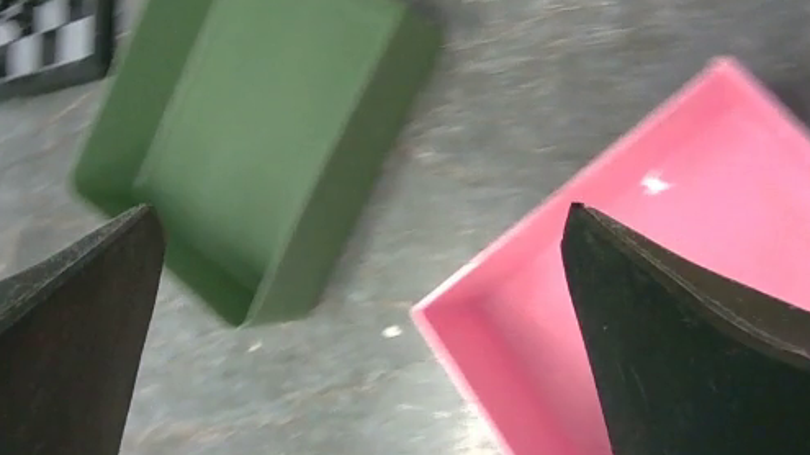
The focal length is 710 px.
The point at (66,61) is 1.7 cm above the tabletop.
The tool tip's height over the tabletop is 23.1 cm.
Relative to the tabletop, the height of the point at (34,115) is 0.0 cm.
